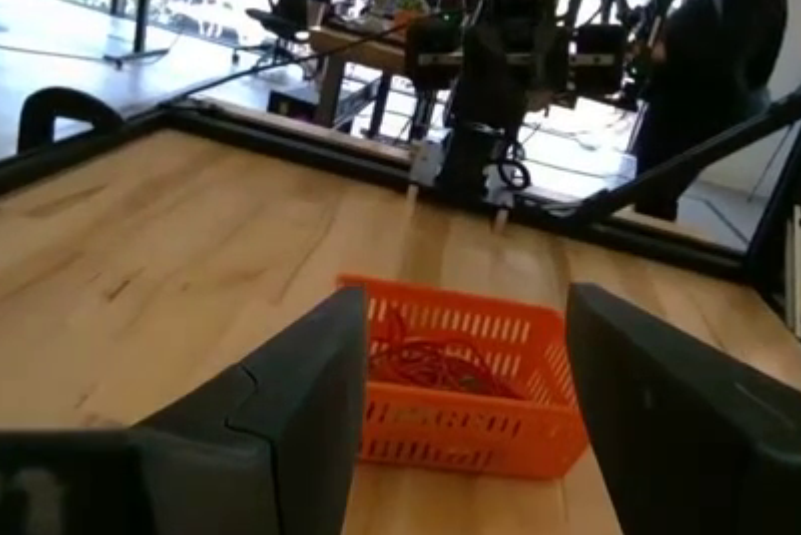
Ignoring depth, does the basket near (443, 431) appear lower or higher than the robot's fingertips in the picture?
The basket near (443, 431) is lower in the picture.
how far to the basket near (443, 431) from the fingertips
Looks like 24.6 centimeters.
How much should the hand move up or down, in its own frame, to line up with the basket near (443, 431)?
It's 17.0 centimeters down.
